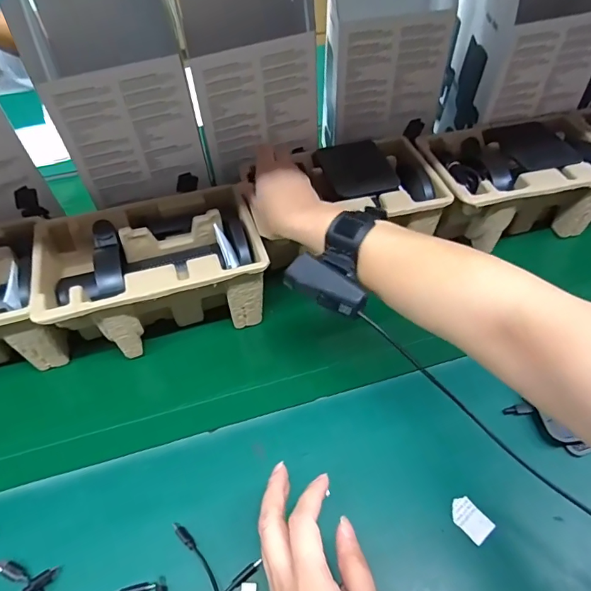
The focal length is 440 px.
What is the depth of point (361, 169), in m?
0.53
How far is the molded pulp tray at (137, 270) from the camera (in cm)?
50.2
